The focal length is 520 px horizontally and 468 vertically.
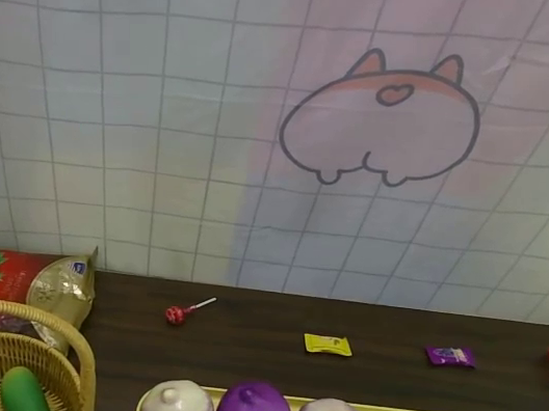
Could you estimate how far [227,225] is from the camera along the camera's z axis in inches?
28.54

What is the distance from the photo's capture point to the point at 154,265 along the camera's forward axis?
77.7 cm

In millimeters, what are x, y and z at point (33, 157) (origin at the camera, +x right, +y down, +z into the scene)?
(-318, -73, 651)

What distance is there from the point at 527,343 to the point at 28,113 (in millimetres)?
773

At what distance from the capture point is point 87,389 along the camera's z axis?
45.4cm

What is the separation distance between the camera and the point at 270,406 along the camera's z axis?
55.0cm

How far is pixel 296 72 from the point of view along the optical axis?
23.03 inches

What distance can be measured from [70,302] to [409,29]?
21.25 inches

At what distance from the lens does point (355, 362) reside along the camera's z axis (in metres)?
0.71

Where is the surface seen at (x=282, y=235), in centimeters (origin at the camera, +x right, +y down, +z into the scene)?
(1.0, 4.6, 73.2)

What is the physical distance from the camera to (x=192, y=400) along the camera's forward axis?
53.9cm

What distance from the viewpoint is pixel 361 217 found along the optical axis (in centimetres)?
70.9

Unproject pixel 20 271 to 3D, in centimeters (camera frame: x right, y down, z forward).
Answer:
(-36.0, 10.3, 68.2)

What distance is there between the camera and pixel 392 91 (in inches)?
23.57

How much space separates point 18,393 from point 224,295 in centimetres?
34.6
